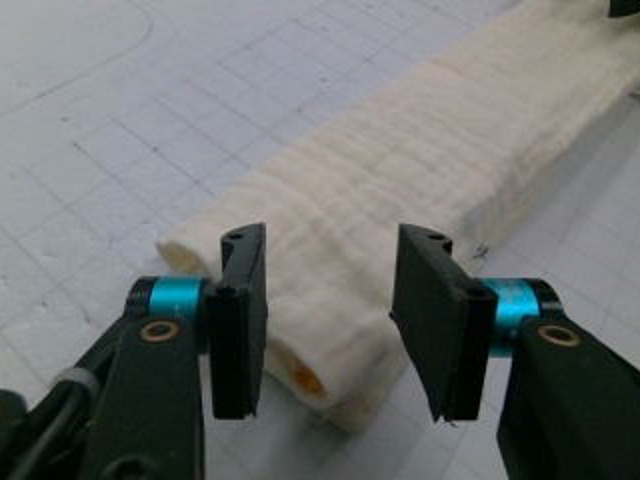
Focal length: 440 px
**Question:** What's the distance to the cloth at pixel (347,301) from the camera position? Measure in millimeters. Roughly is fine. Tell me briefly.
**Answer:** The depth is 116 mm.

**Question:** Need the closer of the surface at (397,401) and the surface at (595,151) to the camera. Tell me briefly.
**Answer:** That would be the surface at (397,401).

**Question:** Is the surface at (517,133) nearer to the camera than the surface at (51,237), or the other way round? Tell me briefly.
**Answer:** The surface at (51,237) is the nearer one.

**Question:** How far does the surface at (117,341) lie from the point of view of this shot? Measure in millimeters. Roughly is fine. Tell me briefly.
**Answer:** 70 mm.

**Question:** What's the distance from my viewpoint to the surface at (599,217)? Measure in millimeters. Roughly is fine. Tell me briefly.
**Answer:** About 193 mm from the camera.

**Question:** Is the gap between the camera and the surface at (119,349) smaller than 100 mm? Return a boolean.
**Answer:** true

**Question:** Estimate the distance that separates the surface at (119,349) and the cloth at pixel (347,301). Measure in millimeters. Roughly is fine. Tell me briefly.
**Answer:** 65 mm or so.

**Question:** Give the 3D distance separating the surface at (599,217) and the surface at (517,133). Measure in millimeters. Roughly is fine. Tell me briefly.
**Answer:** Looks like 54 mm.

